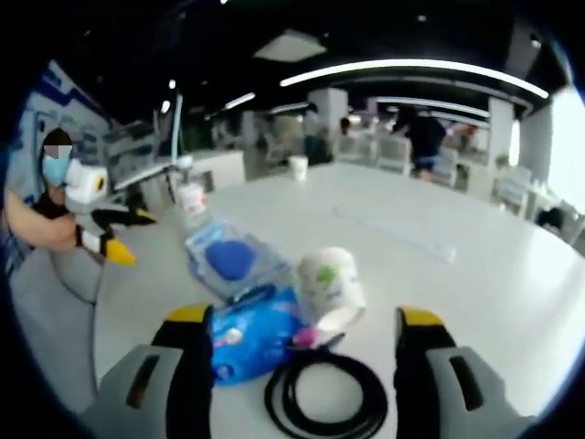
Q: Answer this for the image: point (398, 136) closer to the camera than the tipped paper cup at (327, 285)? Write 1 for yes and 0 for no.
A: 0
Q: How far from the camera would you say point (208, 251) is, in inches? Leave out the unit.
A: 12.7
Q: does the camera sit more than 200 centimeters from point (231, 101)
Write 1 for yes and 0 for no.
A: 1
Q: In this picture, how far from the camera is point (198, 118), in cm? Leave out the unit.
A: 356.9
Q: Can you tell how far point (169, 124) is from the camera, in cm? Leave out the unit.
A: 55.8
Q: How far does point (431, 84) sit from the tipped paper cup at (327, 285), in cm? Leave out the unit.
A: 613.5
